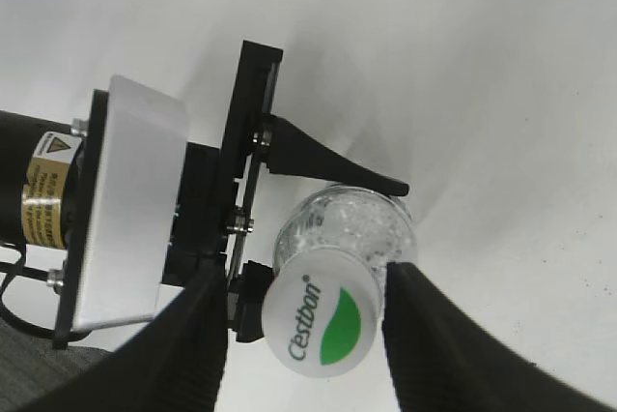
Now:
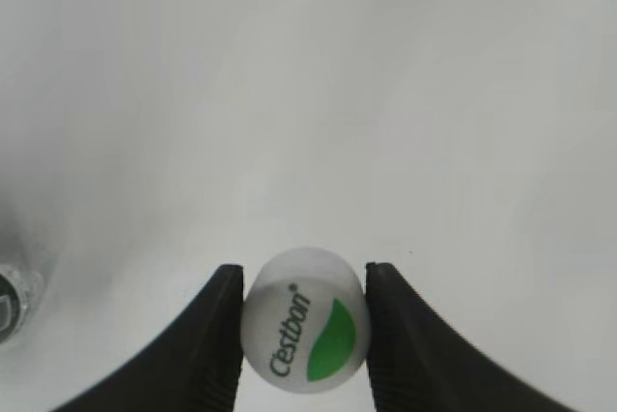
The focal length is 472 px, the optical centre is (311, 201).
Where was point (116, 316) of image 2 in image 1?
[476, 278]
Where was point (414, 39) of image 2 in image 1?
out of view
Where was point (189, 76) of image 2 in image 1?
out of view
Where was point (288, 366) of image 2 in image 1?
moved
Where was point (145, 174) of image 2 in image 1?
[567, 118]
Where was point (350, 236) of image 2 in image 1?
out of view
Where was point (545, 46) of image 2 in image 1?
out of view
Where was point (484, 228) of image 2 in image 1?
out of view
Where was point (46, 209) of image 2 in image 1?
[433, 135]
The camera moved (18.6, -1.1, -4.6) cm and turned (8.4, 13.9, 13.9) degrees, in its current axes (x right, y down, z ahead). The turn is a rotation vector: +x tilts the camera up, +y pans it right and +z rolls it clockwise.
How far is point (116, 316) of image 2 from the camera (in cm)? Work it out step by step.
Same point in image 1: (476, 278)
Lens distortion: small
With the camera's turn undone = (476, 278) rotated by (-8.4, -13.9, -13.9) degrees = (380, 317)
Shift in x = 380 − 116 = 264 px
Pixels from centre = 380 − 311 = 69 px
Depth = (focal length × move right − pixels from centre × move ahead) / shift = (472 × 18.6 − 69 × (-4.6)) / 264 = (8779.2 − (-317.4)) / 264 = 9096.6 / 264 = 34.5 cm
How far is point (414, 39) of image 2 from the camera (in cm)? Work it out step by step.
Same point in image 1: out of view, so can't triangulate
Estimated depth ≈ 35.9 cm
